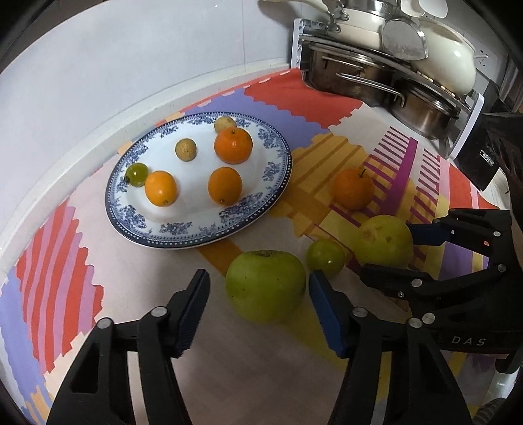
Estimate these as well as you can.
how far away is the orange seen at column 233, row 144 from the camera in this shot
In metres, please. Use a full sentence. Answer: From where the picture was taken, the orange seen at column 233, row 144 is about 0.193 metres away.
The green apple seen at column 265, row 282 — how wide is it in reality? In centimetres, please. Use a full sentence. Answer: The width of the green apple seen at column 265, row 282 is 4.6 centimetres.
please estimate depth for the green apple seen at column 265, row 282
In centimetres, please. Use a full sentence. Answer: Measured from the camera, the green apple seen at column 265, row 282 is 10.2 centimetres away.
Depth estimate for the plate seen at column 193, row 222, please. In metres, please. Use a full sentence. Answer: The camera sees the plate seen at column 193, row 222 at a depth of 0.168 metres.
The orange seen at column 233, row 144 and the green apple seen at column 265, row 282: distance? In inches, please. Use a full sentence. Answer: The distance from the orange seen at column 233, row 144 to the green apple seen at column 265, row 282 is 5.8 inches.
